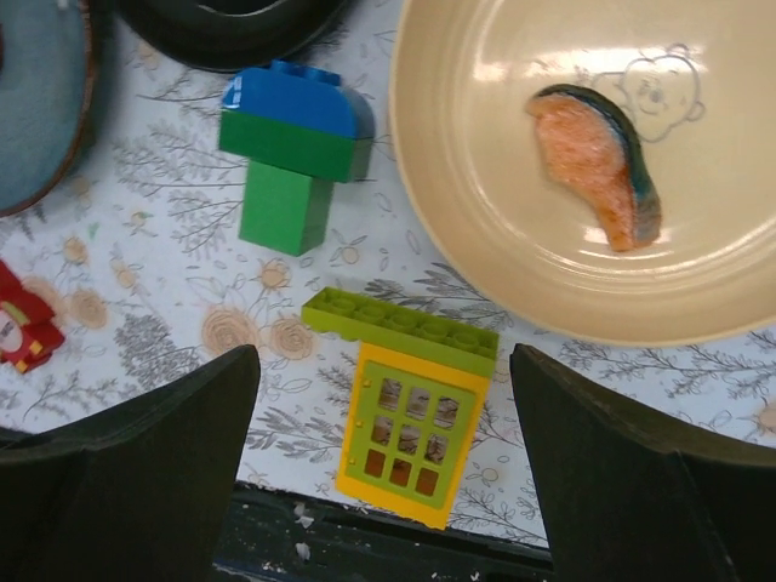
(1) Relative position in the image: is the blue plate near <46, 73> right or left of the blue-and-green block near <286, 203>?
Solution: Left
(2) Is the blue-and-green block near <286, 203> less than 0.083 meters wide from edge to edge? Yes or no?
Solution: Yes
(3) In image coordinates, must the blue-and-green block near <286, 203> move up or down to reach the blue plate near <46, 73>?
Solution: Up
